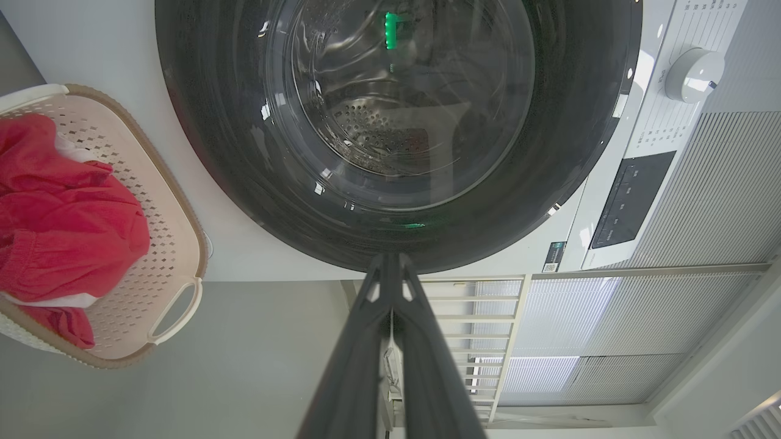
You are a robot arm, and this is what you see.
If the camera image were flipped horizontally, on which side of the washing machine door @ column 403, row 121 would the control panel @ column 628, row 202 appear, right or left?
left
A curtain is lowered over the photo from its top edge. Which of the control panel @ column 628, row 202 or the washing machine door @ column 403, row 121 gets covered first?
the washing machine door
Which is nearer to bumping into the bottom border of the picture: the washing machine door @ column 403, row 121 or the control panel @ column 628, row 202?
the control panel
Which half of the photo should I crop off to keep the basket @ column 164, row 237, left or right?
right
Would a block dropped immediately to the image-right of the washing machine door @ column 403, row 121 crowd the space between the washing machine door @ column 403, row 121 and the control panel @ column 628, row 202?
yes
